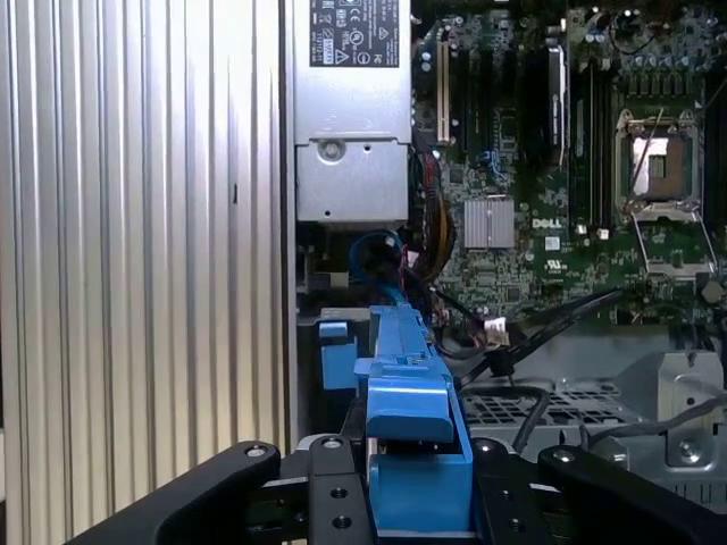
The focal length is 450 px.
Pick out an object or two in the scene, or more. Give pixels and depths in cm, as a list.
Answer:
- blue carrier [409, 397]: 10.9 cm

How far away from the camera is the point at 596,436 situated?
0.298 metres

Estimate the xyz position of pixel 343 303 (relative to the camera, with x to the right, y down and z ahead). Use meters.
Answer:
(-0.014, 0.018, 0.312)

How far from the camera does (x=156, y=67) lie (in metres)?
0.410

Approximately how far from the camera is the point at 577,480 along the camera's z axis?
0.326ft

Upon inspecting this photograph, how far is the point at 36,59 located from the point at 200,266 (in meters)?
0.241

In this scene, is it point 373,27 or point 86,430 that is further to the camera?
point 86,430

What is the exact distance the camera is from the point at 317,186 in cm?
25.1

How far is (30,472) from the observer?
42.0 centimetres

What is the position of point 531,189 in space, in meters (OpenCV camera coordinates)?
(0.148, -0.078, 0.396)

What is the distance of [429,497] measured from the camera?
0.102 meters

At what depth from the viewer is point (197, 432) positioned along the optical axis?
42.1 cm

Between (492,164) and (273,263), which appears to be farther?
(273,263)

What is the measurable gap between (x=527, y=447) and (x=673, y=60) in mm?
356

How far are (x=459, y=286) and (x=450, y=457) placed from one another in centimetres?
30.3

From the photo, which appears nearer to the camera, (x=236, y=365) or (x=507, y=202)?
(x=507, y=202)

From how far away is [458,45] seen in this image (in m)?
0.387

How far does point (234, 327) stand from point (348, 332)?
19.3cm
